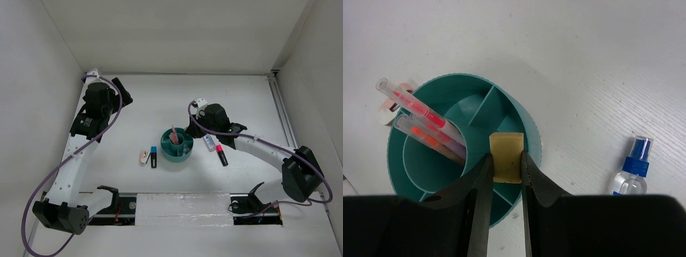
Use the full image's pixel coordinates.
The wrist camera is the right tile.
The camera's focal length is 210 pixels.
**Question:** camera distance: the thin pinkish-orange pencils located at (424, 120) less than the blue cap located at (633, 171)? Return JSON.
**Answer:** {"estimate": true}

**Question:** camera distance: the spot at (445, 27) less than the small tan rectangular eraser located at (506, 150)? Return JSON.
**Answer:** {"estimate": false}

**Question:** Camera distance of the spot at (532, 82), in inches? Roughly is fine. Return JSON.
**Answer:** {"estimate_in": 11}

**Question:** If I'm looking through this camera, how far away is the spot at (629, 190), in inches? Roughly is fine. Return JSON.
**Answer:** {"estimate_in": 8}

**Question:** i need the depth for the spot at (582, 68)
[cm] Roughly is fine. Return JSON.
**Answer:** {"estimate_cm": 26}

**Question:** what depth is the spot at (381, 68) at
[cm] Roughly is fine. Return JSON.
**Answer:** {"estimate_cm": 34}

